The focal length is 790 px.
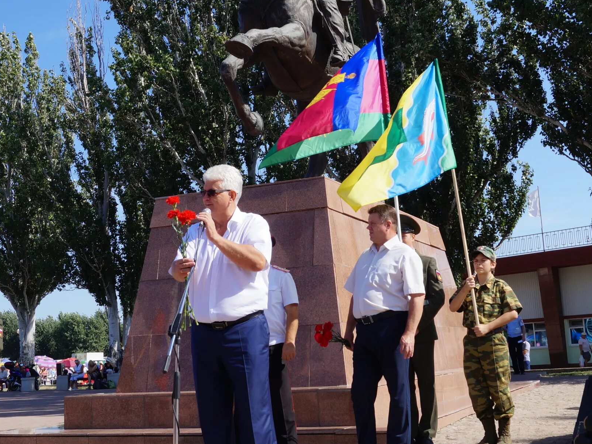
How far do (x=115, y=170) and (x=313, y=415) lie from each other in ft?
65.2

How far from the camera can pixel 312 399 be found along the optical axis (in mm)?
6683

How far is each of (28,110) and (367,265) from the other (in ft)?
86.0

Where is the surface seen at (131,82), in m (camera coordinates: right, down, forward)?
(-4.70, -4.01, 22.52)

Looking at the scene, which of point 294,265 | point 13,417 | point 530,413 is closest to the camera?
point 294,265

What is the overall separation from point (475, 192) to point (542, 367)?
15399 millimetres

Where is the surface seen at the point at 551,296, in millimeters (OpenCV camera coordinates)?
(10929, 3173, 33826)

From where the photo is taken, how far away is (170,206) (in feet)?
24.8

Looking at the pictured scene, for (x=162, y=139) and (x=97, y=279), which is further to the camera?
(x=97, y=279)

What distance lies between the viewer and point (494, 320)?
604 centimetres

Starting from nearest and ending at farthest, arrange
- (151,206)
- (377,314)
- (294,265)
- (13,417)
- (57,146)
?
(377,314), (294,265), (13,417), (151,206), (57,146)

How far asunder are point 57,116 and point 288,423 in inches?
974

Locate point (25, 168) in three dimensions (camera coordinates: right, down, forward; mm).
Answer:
(-9521, -1887, 27814)

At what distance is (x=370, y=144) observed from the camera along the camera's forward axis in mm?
9096

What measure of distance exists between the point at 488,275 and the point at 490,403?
0.99m

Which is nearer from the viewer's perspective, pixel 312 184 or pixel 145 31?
pixel 312 184

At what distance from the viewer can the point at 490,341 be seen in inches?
238

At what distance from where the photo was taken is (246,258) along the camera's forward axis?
13.2 feet

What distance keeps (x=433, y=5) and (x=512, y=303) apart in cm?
1606

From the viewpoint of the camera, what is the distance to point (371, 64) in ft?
21.1

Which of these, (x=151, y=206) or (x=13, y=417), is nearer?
(x=13, y=417)

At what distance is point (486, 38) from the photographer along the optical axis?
20867 mm

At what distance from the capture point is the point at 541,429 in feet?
23.8
